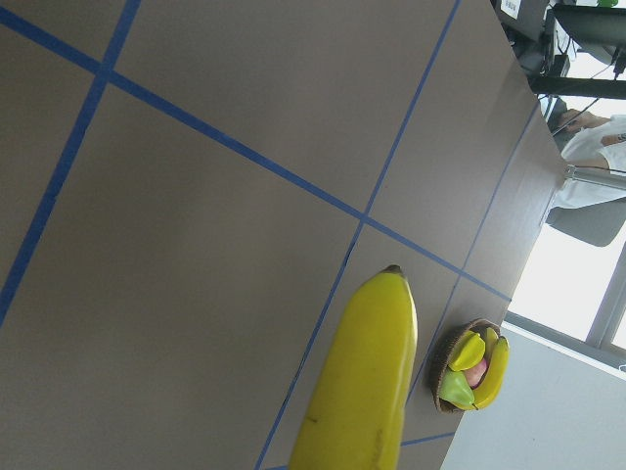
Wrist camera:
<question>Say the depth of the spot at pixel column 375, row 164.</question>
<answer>632 millimeters</answer>
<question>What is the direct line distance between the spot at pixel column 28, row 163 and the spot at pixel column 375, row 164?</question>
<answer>422 millimeters</answer>
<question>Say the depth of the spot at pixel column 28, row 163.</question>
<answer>333 millimeters</answer>
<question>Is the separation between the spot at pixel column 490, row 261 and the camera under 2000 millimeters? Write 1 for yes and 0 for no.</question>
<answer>1</answer>
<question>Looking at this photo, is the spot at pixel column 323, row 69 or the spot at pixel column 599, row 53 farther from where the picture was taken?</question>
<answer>The spot at pixel column 599, row 53</answer>
